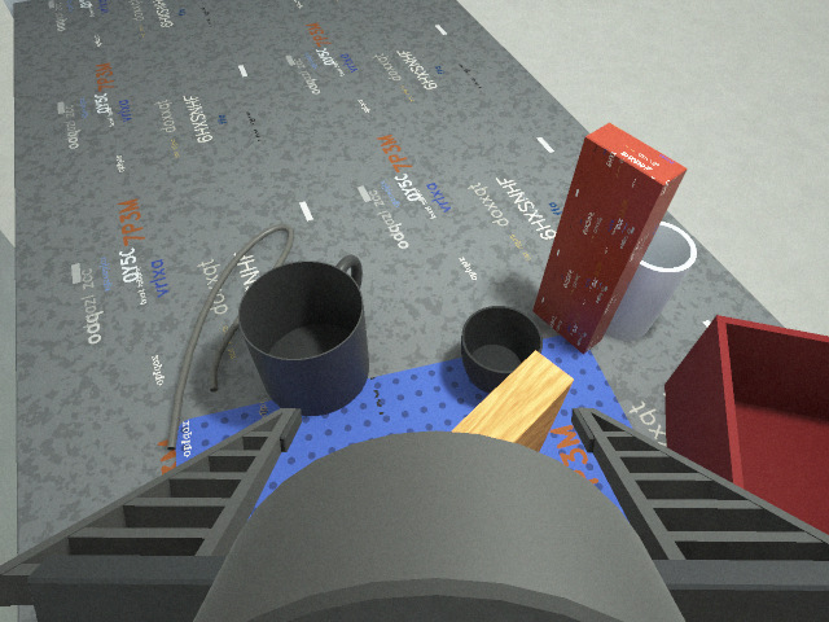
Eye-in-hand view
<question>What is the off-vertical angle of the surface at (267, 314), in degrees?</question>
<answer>0°.</answer>
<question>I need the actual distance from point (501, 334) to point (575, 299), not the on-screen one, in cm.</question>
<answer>6.9 centimetres.</answer>
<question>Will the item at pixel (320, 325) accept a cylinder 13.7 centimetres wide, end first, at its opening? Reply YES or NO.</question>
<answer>NO.</answer>
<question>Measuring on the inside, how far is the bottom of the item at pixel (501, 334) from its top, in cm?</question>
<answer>4.5 centimetres.</answer>
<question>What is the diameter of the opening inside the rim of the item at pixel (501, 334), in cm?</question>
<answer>6.1 centimetres.</answer>
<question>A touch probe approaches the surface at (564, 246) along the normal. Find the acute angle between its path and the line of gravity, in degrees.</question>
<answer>90°.</answer>
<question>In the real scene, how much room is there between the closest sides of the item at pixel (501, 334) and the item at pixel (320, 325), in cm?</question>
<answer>7.6 centimetres.</answer>
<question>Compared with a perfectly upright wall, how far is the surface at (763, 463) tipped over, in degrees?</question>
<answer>90°.</answer>
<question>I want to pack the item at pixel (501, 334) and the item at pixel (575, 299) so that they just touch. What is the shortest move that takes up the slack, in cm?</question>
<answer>4.1 centimetres.</answer>
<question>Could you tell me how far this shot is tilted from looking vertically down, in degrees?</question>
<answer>37°.</answer>
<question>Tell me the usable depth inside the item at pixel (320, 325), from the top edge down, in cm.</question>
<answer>8.5 centimetres.</answer>
